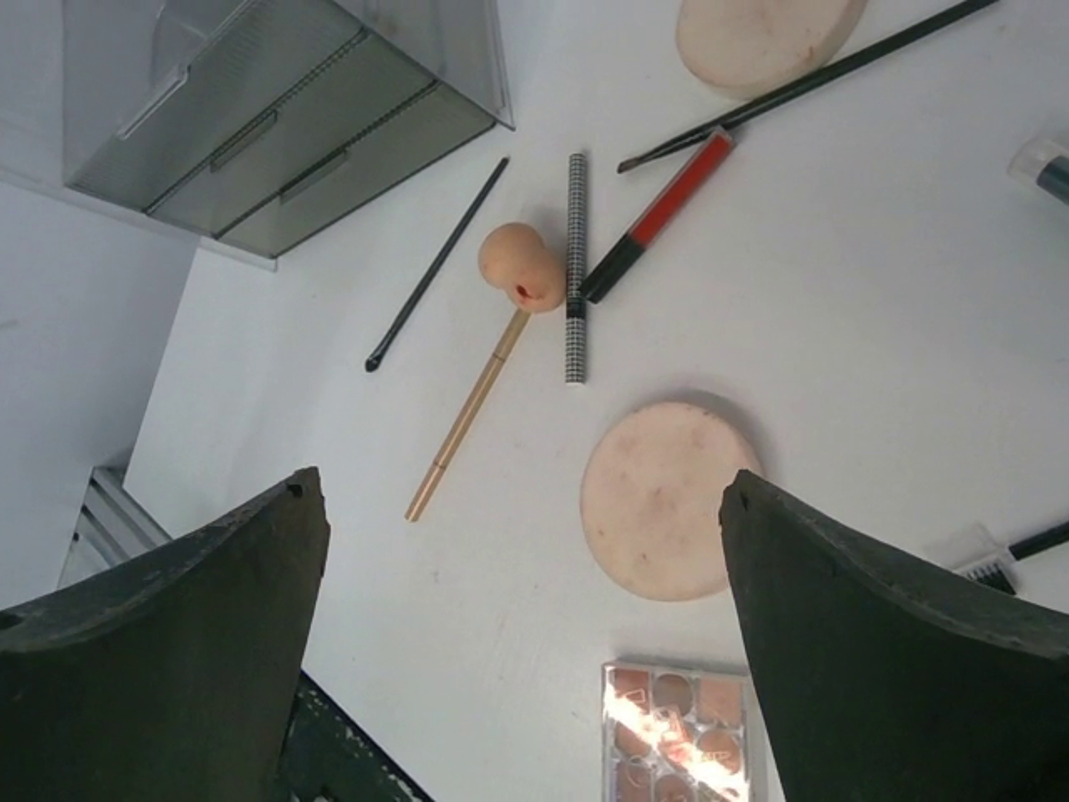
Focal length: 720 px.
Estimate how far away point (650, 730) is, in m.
0.316
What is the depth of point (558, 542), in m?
0.368
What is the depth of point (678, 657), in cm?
31.8
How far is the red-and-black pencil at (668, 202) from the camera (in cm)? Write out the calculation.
Physical size ≈ 10.2 cm
Edge pixels: (586, 298), (727, 135)
Apparent size = √((727 - 586)² + (298 - 135)²) = 216 px
Depth = focal length × physical size / apparent size = 720 × 10.2 / 216 = 34.0 cm
